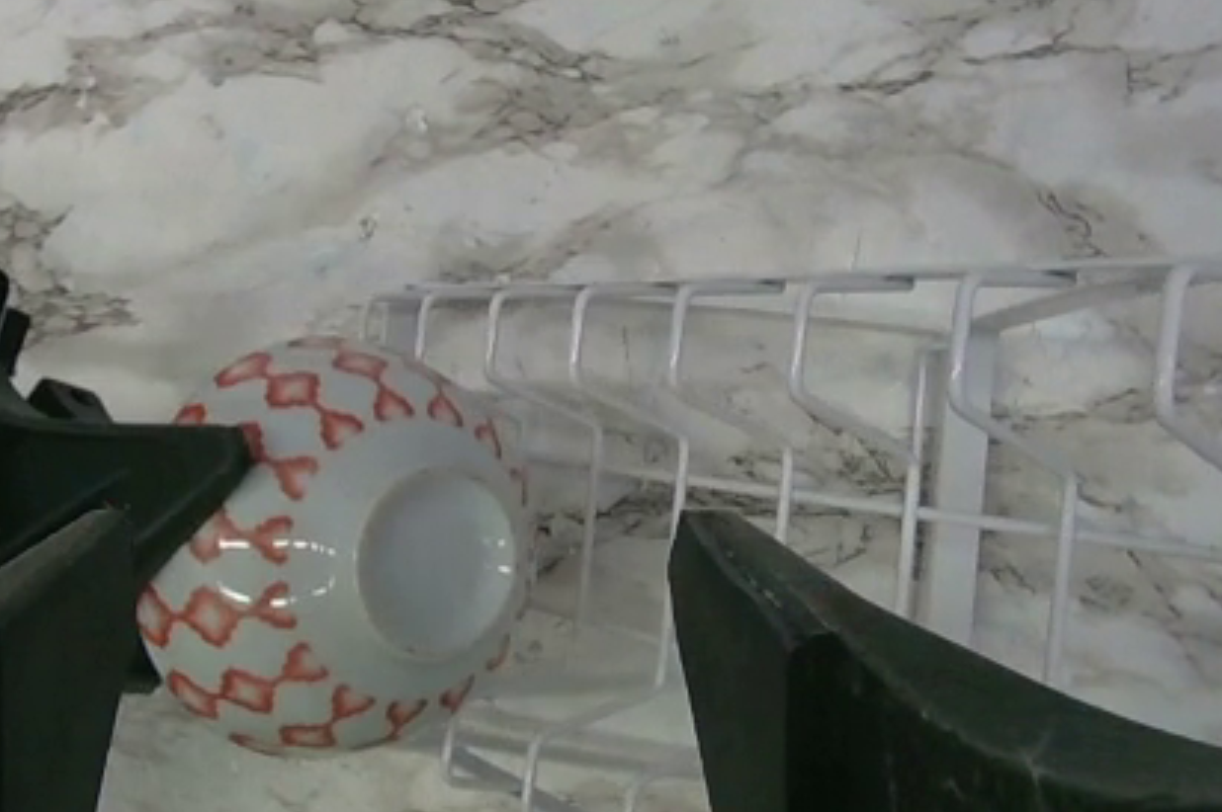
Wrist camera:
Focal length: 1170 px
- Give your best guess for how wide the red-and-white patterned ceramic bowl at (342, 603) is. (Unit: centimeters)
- about 8.1 centimeters
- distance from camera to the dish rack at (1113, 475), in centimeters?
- about 37.4 centimeters
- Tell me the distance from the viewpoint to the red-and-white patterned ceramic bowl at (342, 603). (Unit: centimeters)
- about 27.5 centimeters
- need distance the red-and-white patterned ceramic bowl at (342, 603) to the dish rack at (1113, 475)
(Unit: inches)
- about 10.2 inches
